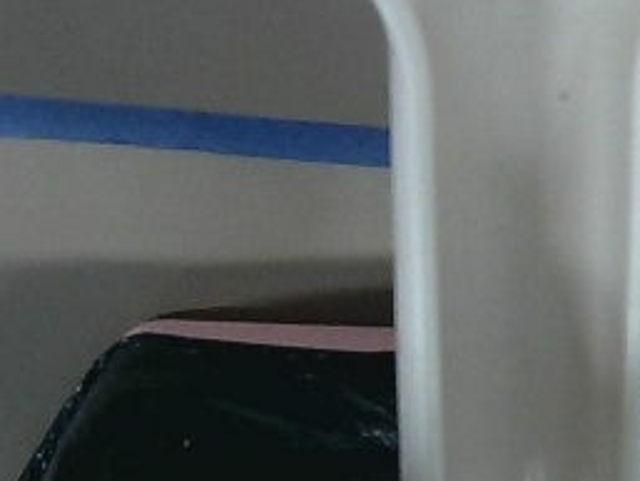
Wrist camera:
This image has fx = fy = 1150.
Operator: So how far away from us is point (x=357, y=238) in this picture? Tell me briefly.
Robot: The camera is 10.4 inches from point (x=357, y=238).
Operator: Tell me how far into the scene point (x=382, y=198) sits, measured from the camera. Tell me briefly.
Robot: About 10.2 inches.
Operator: Need depth of point (x=561, y=78) from the camera. Tell me briefly.
Robot: About 5.7 inches from the camera.
Operator: What depth would a depth sensor at the camera report for point (x=372, y=220)? Tell me briefly.
Robot: 10.3 inches from the camera.
